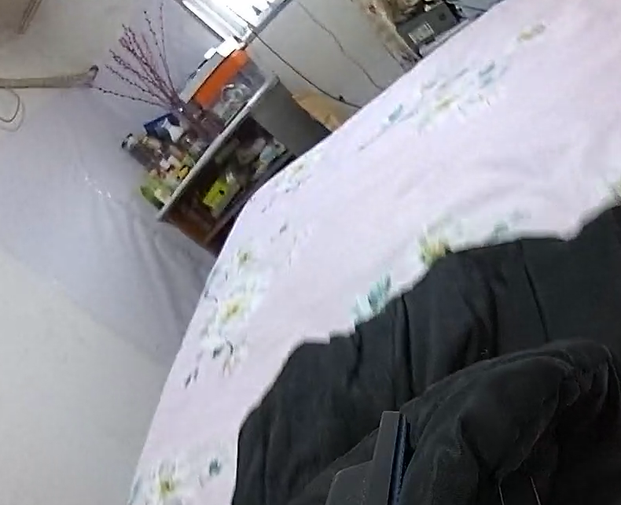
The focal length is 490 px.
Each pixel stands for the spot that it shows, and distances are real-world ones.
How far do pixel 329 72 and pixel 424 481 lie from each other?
2.26 metres

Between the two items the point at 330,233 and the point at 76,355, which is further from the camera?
the point at 76,355

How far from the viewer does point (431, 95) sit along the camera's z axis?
992 millimetres

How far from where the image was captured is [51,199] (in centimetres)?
181.6

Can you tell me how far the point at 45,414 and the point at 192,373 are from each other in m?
0.81

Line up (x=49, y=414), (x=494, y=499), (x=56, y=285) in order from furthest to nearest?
1. (x=56, y=285)
2. (x=49, y=414)
3. (x=494, y=499)

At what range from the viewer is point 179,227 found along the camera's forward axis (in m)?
2.24

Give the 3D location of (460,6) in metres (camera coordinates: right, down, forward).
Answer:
(0.489, -0.912, 1.550)

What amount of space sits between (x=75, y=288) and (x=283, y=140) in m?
1.00

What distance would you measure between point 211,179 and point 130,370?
3.115 feet

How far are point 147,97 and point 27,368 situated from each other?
1.42 meters

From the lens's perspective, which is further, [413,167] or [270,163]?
[270,163]

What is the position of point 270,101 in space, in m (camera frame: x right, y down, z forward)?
(-0.194, -0.642, 2.017)

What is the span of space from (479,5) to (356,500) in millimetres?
1774

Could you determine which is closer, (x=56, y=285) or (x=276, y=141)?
(x=56, y=285)

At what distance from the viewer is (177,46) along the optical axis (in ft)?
6.99

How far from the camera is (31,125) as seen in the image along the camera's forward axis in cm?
191.0

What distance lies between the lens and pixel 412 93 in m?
1.10

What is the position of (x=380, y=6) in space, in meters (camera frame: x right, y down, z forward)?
(0.229, -1.004, 1.786)

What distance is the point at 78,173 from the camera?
1985mm

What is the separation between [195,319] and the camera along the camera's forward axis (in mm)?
1143

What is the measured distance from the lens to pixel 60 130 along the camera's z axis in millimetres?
2026

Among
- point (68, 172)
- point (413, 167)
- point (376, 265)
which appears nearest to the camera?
point (376, 265)
